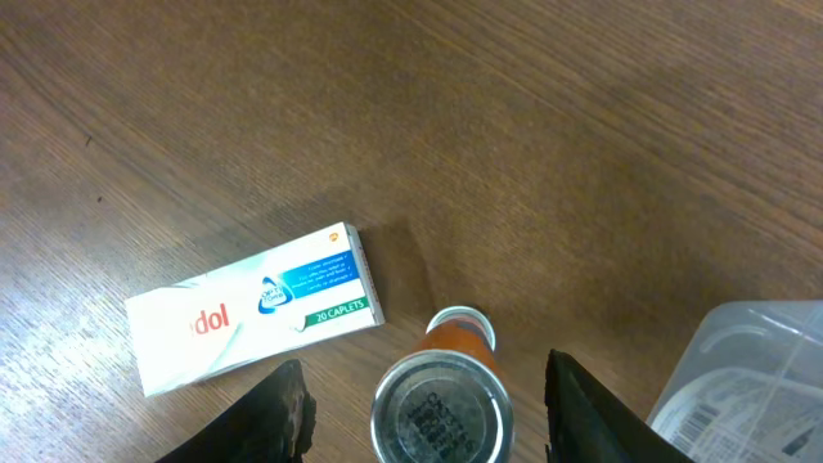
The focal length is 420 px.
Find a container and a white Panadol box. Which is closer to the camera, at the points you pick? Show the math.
Container: pixel (441, 407), depth ≈ 7.7 cm
White Panadol box: pixel (289, 297), depth ≈ 19.6 cm
Depths: 7.7 < 19.6
Answer: container
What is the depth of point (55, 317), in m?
0.244
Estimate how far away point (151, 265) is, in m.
0.240
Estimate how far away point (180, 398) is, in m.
0.227
